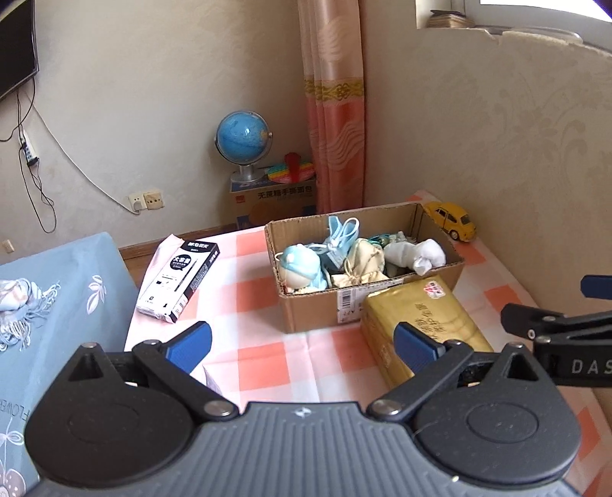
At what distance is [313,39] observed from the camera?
631 millimetres

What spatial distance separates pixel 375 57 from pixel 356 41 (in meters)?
0.082

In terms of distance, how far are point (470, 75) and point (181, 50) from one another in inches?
41.07

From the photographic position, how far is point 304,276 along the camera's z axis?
1.020 ft

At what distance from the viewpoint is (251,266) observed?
0.425 meters

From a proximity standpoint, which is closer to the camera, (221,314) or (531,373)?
(531,373)

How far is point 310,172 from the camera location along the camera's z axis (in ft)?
3.516

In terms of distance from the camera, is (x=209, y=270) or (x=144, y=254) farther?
(x=144, y=254)

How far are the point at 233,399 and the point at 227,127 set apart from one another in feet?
3.065

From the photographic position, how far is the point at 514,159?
317 mm

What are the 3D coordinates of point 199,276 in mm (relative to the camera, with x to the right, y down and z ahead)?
(-151, 28, 400)

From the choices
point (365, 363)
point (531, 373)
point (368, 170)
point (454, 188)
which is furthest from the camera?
point (368, 170)

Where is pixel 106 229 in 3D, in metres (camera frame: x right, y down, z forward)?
(-1.012, -0.143, 1.212)

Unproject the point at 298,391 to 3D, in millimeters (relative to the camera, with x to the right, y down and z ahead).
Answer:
(-5, 137, 268)

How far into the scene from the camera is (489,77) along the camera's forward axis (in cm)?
30.3

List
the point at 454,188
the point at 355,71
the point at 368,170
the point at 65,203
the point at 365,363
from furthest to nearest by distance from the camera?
the point at 65,203
the point at 368,170
the point at 355,71
the point at 454,188
the point at 365,363

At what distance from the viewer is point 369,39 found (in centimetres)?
62.2

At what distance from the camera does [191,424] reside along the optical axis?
2.05 inches

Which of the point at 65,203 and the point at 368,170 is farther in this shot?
the point at 65,203

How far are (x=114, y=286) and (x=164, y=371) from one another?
32.87 inches

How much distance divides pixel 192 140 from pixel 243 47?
1.479ft

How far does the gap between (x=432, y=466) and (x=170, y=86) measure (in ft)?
4.177

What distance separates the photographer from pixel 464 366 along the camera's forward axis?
0.078m
